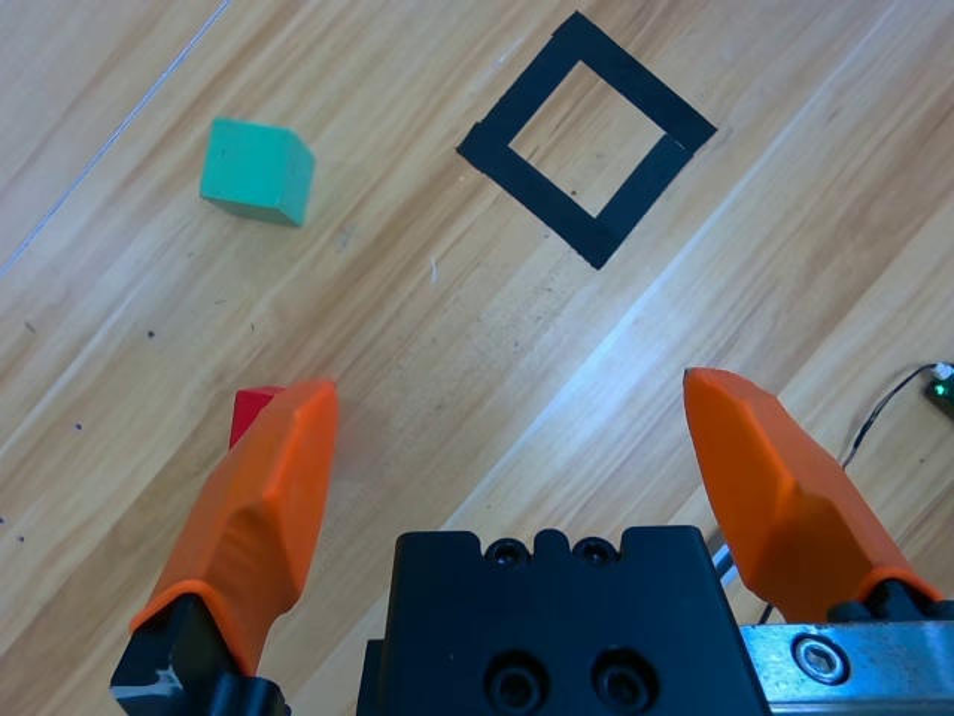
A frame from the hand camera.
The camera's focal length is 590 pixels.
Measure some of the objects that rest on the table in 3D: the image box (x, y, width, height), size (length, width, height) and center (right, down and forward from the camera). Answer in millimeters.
1. green cube: [200, 118, 115, 109]; [44, 44, 41]; [-112, -93, 307] mm

